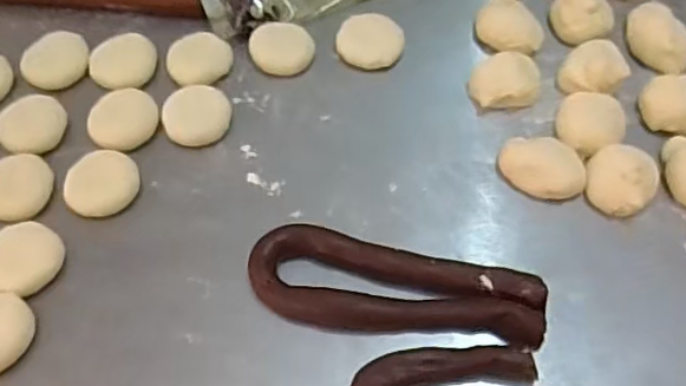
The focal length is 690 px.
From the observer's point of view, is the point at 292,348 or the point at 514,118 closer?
the point at 292,348

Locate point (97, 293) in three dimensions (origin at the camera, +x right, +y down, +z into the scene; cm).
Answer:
(-21.5, 8.8, 59.2)

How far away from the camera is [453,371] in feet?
1.758

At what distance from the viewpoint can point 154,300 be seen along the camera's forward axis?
0.588 metres

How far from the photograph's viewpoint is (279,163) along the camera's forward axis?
67.0 cm

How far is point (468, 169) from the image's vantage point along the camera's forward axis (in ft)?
2.187

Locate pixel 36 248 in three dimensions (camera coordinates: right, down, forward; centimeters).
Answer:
(-27.2, 4.9, 59.7)

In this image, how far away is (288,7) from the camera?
2.513 ft

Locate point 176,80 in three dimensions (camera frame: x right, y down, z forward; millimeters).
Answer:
(-175, -117, 724)

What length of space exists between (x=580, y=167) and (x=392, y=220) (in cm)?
17.5

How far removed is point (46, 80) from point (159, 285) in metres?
0.277

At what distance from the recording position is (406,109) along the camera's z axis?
2.299ft

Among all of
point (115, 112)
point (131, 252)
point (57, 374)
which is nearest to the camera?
point (57, 374)

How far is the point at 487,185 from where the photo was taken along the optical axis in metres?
0.657

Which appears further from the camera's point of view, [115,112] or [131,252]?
[115,112]

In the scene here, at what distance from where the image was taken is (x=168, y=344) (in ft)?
1.864

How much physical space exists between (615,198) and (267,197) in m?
0.310

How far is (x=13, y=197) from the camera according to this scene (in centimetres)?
62.4

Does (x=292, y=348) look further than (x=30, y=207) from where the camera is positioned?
No

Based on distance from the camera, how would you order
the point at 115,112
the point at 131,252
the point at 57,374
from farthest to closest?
the point at 115,112
the point at 131,252
the point at 57,374

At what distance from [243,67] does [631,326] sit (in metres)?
0.444

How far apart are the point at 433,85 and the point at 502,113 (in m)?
0.076

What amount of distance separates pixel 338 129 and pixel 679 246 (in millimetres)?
323
